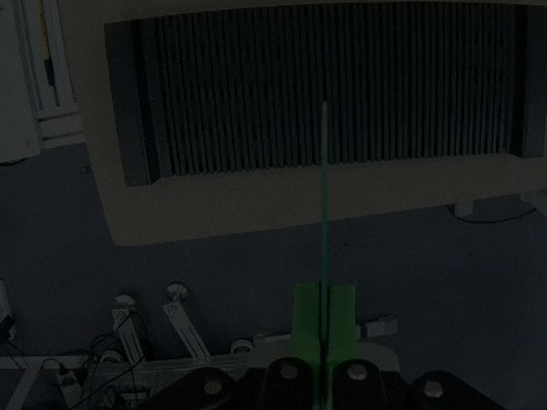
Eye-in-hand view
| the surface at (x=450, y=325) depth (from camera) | 1.75 metres |
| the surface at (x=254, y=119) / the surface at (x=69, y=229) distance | 1.28 metres |
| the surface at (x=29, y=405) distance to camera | 1.95 metres |
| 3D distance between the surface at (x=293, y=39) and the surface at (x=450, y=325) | 1.54 metres |
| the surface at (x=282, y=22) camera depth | 0.50 metres |
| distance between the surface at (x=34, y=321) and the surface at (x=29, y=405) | 0.52 metres |
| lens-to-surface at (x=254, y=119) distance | 0.54 metres |
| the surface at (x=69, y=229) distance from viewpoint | 1.61 metres |
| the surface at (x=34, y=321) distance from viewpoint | 1.76 metres |
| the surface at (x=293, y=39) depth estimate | 0.51 metres |
